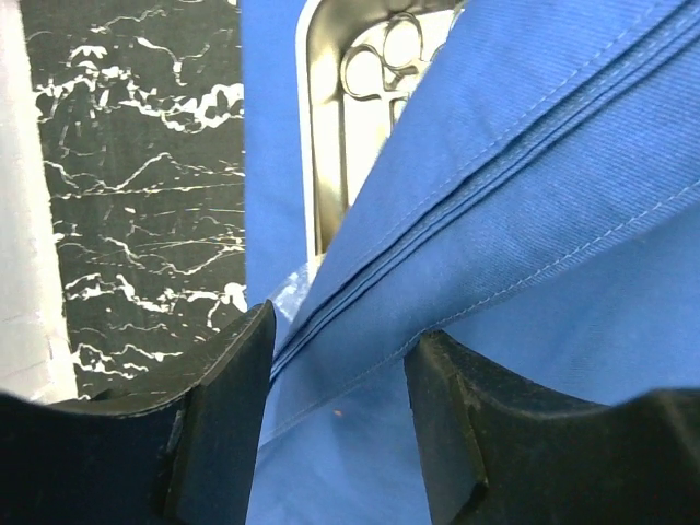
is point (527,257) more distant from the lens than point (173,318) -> Nope
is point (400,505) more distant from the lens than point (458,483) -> Yep
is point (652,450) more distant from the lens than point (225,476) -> Nope
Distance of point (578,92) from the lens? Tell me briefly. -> 9.3 cm.
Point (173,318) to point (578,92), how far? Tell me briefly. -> The distance is about 29.8 cm.
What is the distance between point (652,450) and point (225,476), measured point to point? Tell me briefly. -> ~7.9 cm
